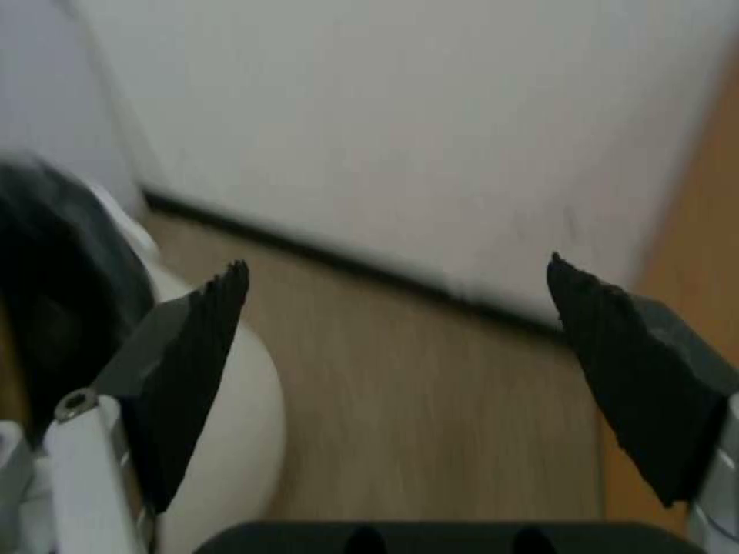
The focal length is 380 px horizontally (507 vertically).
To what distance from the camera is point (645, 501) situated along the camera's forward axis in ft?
1.379

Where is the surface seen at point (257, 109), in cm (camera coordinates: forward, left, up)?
(72.7, 22.2, 24.7)

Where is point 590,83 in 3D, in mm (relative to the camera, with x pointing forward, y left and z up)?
(499, -292, 196)

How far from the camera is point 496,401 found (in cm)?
64.9

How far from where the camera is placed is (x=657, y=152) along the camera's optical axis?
50.8 cm

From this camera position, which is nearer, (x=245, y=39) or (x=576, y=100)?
(x=576, y=100)

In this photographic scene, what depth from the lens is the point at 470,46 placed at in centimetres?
53.2

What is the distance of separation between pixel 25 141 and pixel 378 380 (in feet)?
2.582

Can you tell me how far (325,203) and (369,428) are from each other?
355 millimetres

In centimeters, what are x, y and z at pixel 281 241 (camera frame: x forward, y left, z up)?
(88.1, 21.1, 6.4)

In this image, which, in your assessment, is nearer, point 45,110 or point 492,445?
point 492,445

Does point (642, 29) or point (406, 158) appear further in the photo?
point (406, 158)

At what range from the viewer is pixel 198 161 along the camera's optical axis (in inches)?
34.03

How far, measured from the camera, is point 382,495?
558mm

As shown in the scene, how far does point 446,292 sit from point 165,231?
707 mm

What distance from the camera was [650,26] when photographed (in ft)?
1.471

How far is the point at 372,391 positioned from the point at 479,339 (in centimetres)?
22.6

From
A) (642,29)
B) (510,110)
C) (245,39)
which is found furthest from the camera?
(245,39)

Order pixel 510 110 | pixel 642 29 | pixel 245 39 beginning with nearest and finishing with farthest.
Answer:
pixel 642 29
pixel 510 110
pixel 245 39

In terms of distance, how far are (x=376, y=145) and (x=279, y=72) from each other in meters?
0.202

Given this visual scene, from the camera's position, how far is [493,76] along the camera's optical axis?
0.540 m

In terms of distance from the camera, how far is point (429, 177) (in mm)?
658

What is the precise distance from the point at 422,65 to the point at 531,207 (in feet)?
0.808
